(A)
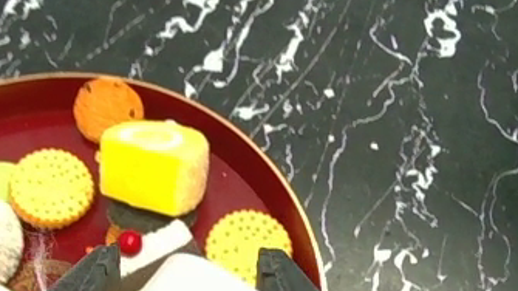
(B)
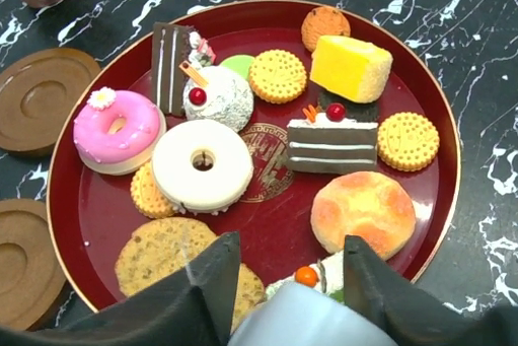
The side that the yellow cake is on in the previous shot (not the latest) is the left.
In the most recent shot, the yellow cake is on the right.
